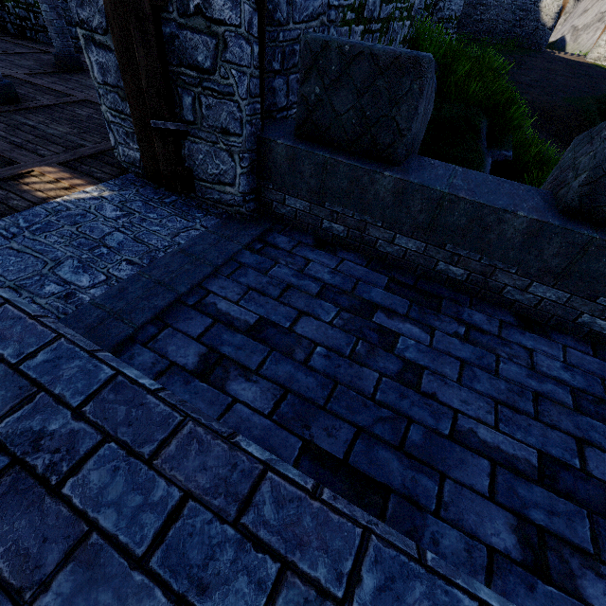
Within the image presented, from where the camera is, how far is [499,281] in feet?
11.0

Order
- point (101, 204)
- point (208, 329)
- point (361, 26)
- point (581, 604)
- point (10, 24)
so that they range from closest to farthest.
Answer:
point (581, 604)
point (208, 329)
point (101, 204)
point (361, 26)
point (10, 24)

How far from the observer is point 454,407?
253 cm

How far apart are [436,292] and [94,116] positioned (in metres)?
7.88

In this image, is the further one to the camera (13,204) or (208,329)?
(13,204)

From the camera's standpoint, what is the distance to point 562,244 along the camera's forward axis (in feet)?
9.43

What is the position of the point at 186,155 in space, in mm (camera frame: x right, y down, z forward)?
(-1531, -1928, 3967)

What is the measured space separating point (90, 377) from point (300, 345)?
1.77 m

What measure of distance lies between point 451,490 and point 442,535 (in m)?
0.29

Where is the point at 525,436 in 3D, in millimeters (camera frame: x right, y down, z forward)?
(1749, 1055, 2387)

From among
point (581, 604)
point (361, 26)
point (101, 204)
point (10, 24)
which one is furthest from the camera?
point (10, 24)

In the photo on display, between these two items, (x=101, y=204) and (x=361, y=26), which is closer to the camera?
(x=101, y=204)

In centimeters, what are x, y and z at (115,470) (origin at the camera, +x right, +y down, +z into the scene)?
(-64, 57, 104)

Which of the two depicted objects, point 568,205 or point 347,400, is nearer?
point 347,400

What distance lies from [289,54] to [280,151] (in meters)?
1.45

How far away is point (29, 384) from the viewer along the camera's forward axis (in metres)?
1.21

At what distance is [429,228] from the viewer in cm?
337

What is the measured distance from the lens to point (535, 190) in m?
3.37

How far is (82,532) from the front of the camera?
0.91m

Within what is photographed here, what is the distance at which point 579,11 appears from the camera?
4578 centimetres

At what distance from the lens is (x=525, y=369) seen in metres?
2.88

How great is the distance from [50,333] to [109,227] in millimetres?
2809

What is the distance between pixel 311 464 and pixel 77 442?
4.80 ft
